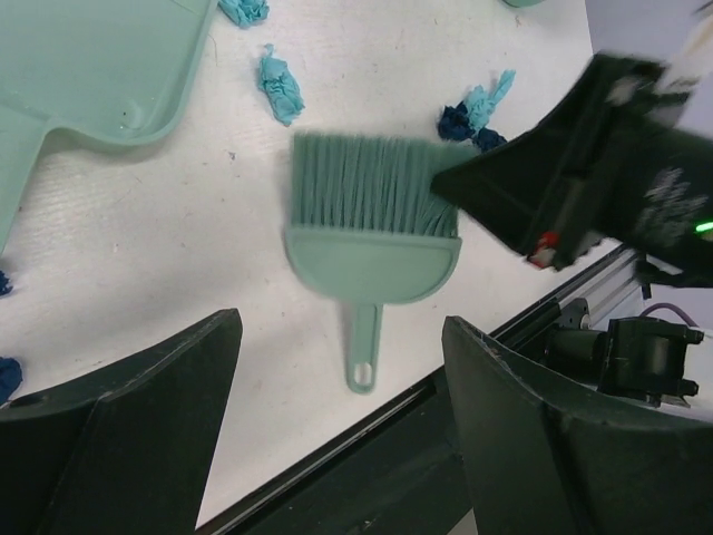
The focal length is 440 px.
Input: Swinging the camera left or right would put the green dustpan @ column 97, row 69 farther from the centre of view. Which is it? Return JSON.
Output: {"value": "right"}
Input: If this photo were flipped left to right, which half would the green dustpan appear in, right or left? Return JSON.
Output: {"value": "right"}
